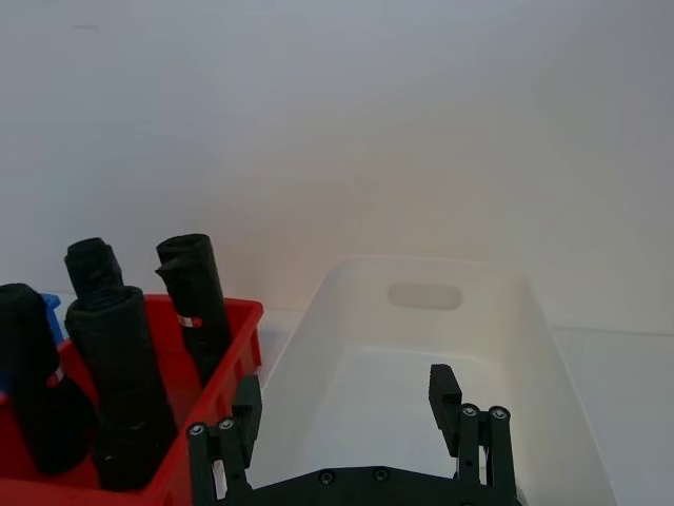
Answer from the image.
(1) depth from camera for the spot at (567, 341)
(Unit: centimetres) Format: JSON
Solution: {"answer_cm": 47.9}
(2) Can you estimate how far the spot at (119, 221) is from the spot at (151, 306) (centimetres)? Format: JSON
Solution: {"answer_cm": 15.0}
(3) Distance of the spot at (37, 73) from the lens (centimetres)? Format: JSON
Solution: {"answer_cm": 47.9}
(4) What's the distance from my viewpoint to the spot at (119, 221) (centimetres)? Format: JSON
Solution: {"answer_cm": 55.1}
(5) Find the real distance, not the image one, between the spot at (277, 116) and the spot at (567, 341). (Unit: centimetres) Format: JSON
Solution: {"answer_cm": 41.9}
(6) I want to know how far the spot at (136, 83) is from the camera. (Unit: centimetres) Format: JSON
Solution: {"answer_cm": 46.5}
